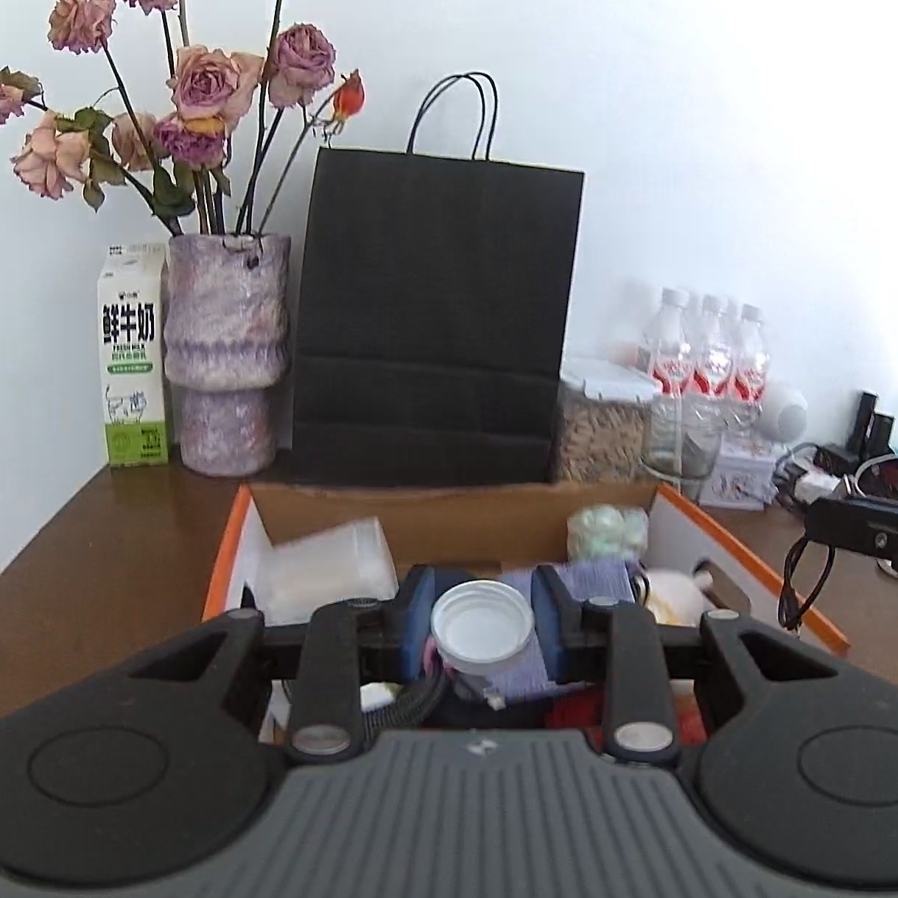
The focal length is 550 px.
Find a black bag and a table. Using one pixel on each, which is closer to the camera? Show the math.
Black bag: pixel (437, 319), depth ≈ 50.6 cm
Table: pixel (84, 575), depth ≈ 33.1 cm
Compare the depths: 33.1 < 50.6
Closer: table
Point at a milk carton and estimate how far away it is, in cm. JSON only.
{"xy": [132, 363], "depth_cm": 48.1}
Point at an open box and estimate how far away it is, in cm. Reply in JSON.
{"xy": [698, 543], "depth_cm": 39.0}
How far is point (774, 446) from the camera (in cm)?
68.6
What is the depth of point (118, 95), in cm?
44.1
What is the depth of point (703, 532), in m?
0.388
